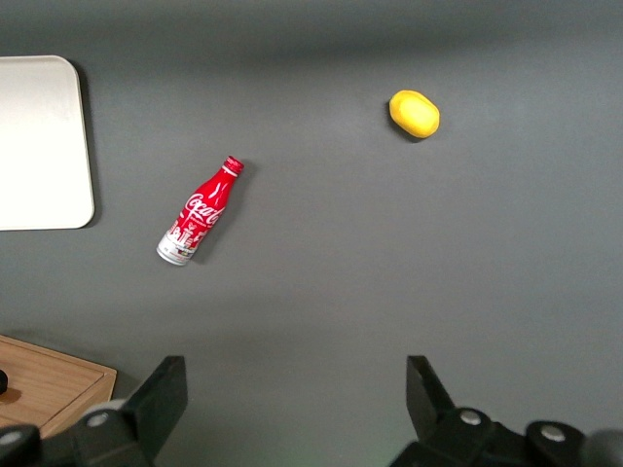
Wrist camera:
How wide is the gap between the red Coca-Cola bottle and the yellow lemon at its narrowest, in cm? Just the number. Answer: 23
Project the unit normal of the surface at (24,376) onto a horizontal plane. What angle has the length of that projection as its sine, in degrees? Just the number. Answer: 88
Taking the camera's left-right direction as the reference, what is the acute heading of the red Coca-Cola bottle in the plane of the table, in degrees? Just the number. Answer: 53
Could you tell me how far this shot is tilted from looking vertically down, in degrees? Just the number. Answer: 9
